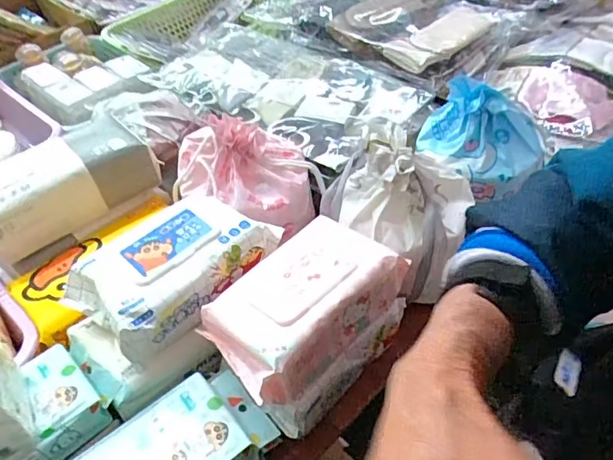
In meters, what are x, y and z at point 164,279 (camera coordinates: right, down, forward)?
(-0.131, 0.045, 0.474)

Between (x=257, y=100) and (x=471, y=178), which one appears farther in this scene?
(x=257, y=100)

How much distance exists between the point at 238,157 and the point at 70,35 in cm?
67.7

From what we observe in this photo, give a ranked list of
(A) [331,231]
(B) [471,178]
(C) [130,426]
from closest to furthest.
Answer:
(C) [130,426] → (A) [331,231] → (B) [471,178]

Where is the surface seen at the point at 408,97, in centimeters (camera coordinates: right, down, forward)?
(15.0, -19.3, 73.1)

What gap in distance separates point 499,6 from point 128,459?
82.6cm

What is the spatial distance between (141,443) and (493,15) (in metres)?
0.79

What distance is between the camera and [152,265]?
1.593 feet

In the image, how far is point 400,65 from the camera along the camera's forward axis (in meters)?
0.75

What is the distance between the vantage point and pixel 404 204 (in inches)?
21.14

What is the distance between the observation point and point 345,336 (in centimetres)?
46.8

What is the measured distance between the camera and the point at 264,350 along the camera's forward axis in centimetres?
41.4

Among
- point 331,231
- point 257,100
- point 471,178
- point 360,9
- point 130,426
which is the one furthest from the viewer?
point 360,9

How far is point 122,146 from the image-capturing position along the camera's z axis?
63.8 centimetres

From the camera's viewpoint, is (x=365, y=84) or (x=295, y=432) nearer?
(x=295, y=432)

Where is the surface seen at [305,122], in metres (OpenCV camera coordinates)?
(-0.001, -0.145, 0.681)

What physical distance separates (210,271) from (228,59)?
0.50 m

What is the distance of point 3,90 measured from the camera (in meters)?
0.93

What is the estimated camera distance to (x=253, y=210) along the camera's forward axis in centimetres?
59.2

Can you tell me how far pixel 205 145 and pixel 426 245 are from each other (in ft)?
1.00

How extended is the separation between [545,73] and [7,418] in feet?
2.49

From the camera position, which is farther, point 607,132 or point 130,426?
point 607,132

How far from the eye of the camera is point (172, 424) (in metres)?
0.43
